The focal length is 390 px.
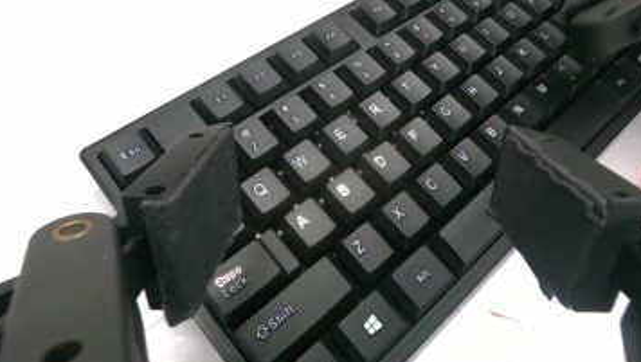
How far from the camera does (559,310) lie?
0.477ft

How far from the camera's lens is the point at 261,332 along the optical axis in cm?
11.8

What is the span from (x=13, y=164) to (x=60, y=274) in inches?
4.79

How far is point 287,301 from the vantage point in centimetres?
12.3

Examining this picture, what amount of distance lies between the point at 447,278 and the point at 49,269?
0.363 ft

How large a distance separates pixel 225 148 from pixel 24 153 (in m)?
0.107

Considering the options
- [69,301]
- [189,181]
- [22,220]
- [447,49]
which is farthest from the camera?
[447,49]

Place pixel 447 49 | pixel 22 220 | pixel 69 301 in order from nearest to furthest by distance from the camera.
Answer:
pixel 69 301
pixel 22 220
pixel 447 49

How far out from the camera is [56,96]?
0.171 m

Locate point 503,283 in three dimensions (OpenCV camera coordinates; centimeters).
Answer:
(7.2, 4.0, 14.9)

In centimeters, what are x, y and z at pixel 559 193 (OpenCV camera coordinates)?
(5.1, 0.3, 8.1)

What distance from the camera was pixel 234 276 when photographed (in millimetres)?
125

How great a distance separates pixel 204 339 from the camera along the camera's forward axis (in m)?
0.133

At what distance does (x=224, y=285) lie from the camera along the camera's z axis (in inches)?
4.85

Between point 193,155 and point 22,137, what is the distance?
115mm

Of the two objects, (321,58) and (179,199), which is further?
(321,58)

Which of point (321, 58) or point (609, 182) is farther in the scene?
point (321, 58)

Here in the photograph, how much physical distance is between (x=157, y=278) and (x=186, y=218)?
1.3 cm

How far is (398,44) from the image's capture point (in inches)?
6.76

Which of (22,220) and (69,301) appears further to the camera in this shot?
(22,220)

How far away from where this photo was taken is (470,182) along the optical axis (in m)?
0.147

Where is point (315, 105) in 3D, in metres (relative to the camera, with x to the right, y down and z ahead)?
(-0.002, -0.030, 0.158)

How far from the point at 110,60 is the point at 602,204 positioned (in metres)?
0.194
